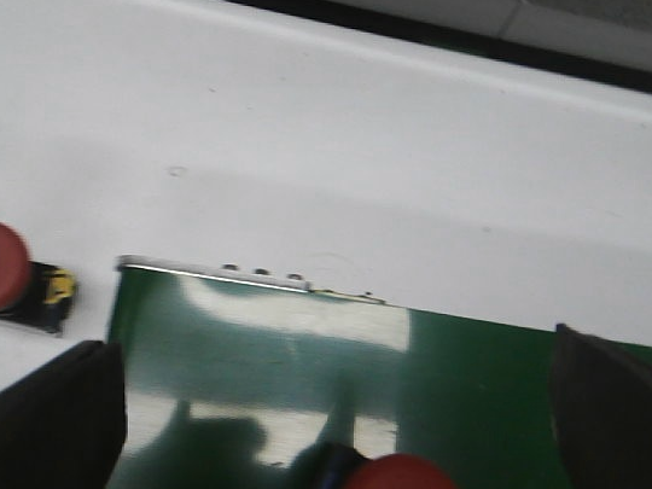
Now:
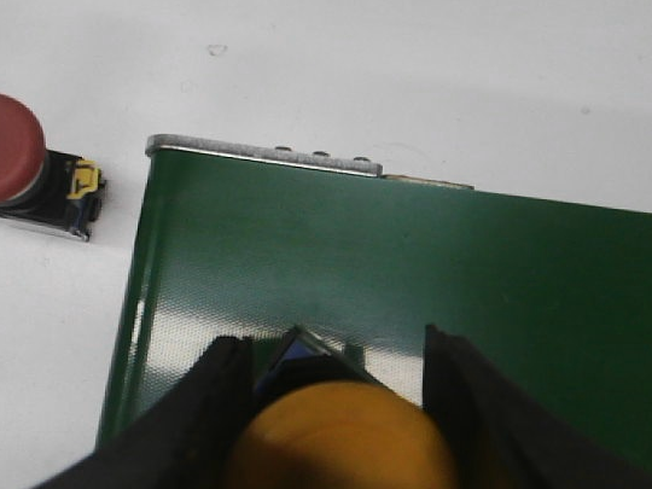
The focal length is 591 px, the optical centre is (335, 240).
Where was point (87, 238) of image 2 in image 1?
[59, 334]
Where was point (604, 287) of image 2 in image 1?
[486, 386]
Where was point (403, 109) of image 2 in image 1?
[337, 224]
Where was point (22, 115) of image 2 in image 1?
[11, 240]
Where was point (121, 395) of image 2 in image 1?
hidden
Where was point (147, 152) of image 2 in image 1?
[115, 269]
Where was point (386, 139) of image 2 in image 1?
[322, 250]
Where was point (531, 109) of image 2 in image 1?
[443, 227]
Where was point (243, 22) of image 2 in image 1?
[203, 149]
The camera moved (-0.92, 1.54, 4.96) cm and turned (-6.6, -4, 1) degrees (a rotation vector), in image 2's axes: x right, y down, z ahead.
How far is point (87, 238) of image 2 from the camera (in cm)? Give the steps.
In image 1: (59, 334)
Lens distortion: small
With the camera's turn undone = (59, 334) rotated by (6.6, 4, -1) degrees = (112, 268)
Parallax in y = 268 - 238 = 30 px
Pixels from centre = 268 - 240 = 28 px
Depth = (focal length * move down - pixels from centre * move ahead) / parallax = (591 * 1.54 - 28 * 4.96) / 30 = (910.14 - 138.88) / 30 = 771.26 / 30 = 25.7 cm
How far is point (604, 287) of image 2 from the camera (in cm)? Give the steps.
In image 1: (486, 386)
Lens distortion: small
With the camera's turn undone = (486, 386) rotated by (6.6, 4, -1) degrees = (529, 315)
Parallax in x = 529 - 604 = -75 px
Pixels from centre = 529 - 335 = 194 px
Depth = (focal length * move right - pixels from centre * move ahead) / parallax = (591 * (-0.92) - 194 * 4.96) / (-75) = (-543.72 - 962.24) / (-75) = -1505.96 / (-75) = 20.1 cm
